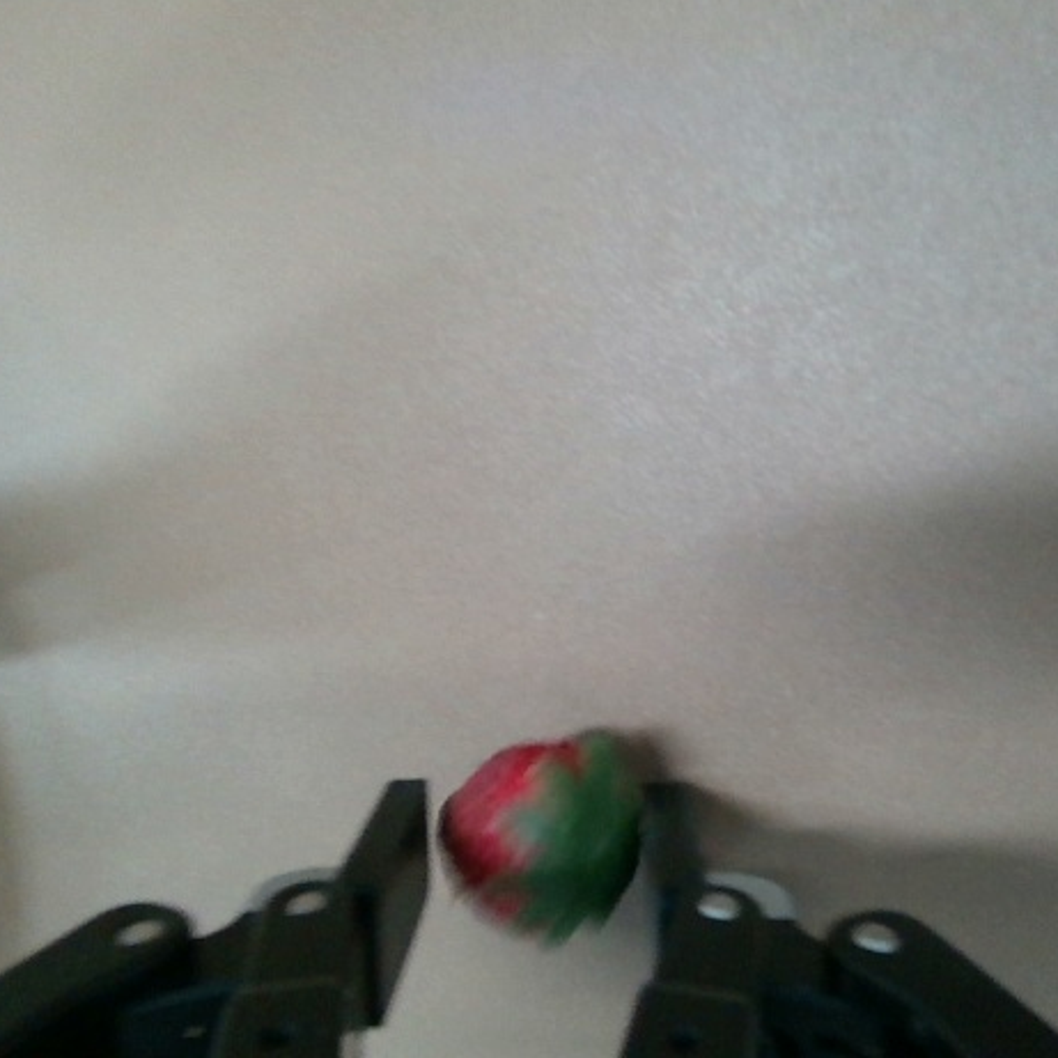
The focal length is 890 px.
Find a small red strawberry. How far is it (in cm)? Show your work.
Pixel: (538, 834)
Opposite edges: (460, 879), (641, 793)
Size in pixels = sqrt((641 - 460)^2 + (879 - 793)^2) = 200 px
Real size ≈ 3.1 cm
Depth = focal length * real size / size in pixels = 890 * 3.1 / 200 = 13.8 cm
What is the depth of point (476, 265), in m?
0.161
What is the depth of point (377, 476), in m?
0.177
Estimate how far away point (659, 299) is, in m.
0.146
